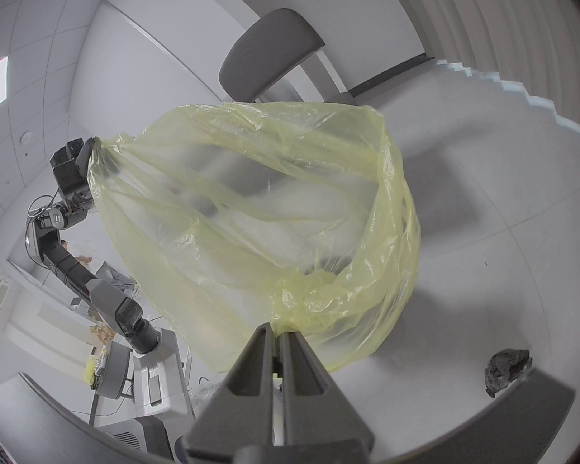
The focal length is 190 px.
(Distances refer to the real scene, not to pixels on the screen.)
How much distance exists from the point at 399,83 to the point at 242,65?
4.883ft

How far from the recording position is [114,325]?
0.31 metres

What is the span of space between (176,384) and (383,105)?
1.85 metres

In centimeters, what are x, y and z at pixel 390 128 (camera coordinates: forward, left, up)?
(95.8, -61.8, 61.5)

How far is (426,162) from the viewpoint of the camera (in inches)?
26.86

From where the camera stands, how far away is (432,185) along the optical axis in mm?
613

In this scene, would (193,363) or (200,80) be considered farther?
(200,80)

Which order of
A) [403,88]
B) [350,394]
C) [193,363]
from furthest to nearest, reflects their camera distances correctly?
[403,88]
[193,363]
[350,394]

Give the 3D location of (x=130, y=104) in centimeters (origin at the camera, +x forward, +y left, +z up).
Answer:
(151.9, 197.8, 162.1)

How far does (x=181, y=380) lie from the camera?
1.073 ft

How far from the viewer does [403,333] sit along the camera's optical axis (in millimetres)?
438

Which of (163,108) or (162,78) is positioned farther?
(163,108)

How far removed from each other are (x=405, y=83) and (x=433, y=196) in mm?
1310

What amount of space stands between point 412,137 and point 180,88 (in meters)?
2.22

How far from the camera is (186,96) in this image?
155.7cm

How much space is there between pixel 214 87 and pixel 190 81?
0.940 ft

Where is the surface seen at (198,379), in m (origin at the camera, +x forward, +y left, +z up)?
(0.745, 0.467, -0.781)

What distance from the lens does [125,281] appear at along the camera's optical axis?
247.1 cm

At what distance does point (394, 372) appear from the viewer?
387 mm

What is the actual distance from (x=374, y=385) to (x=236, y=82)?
1.08m

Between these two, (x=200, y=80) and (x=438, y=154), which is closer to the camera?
(x=438, y=154)

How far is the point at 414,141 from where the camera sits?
789mm

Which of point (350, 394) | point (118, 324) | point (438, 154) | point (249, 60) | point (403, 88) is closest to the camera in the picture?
point (118, 324)
